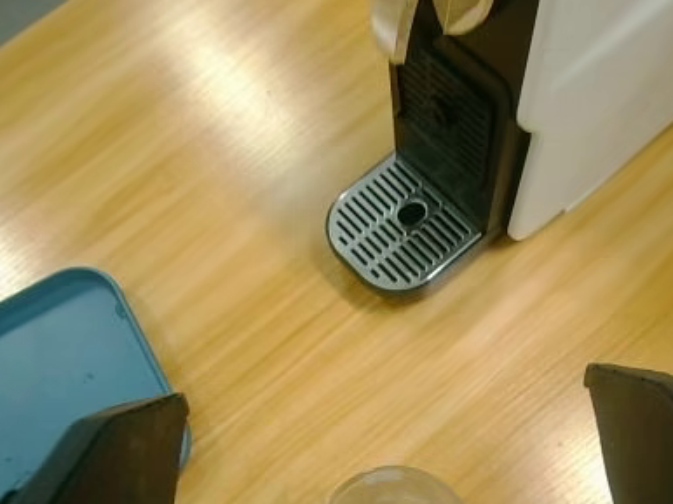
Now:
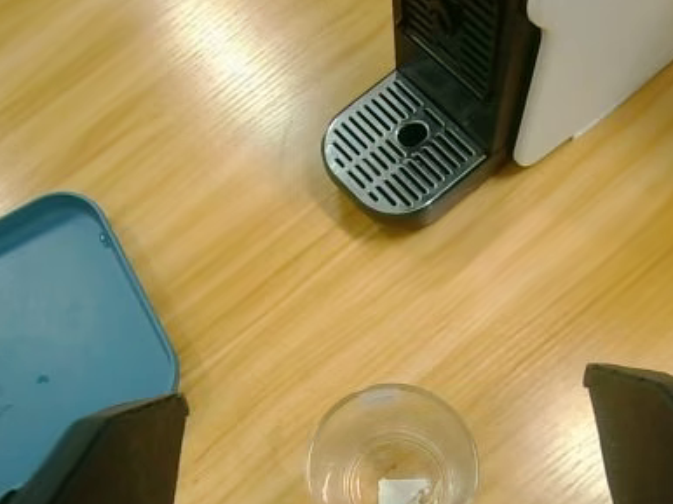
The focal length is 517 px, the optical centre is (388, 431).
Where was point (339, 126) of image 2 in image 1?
[342, 206]
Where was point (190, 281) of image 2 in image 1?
[201, 350]
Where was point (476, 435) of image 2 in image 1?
[476, 499]
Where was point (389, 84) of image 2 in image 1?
[389, 165]
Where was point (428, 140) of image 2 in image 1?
[426, 219]
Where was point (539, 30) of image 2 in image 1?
[529, 134]
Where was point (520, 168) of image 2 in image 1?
[515, 241]
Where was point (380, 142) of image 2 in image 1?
[381, 221]
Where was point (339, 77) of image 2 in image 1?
[342, 153]
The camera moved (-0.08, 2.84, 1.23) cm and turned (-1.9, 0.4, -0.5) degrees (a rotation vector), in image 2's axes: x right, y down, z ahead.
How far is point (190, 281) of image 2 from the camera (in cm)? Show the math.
Same point in image 1: (201, 350)
Lens distortion: small
Corrected for the turn = (201, 350) rotated by (1.9, -0.4, 0.5) degrees = (197, 330)
Shift in y = 330 - 281 = 49 px
Pixels from centre = 330 - 431 = -101 px
Depth = (focal length * move down - pixels from centre * move ahead) / shift = (517 * 2.84 - (-101) * 1.23) / 49 = (1468.28 - (-124.23)) / 49 = 1592.51 / 49 = 32.5 cm
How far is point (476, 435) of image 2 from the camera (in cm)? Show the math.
Same point in image 1: (476, 499)
Lens distortion: small
Corrected for the turn = (476, 499) rotated by (1.9, -0.4, 0.5) degrees = (471, 482)
Shift in y = 482 - 435 = 47 px
Pixels from centre = 482 - 431 = 51 px
Depth = (focal length * move down - pixels from centre * move ahead) / shift = (517 * 2.84 - 51 * 1.23) / 47 = (1468.28 - 62.73) / 47 = 1405.55 / 47 = 29.9 cm
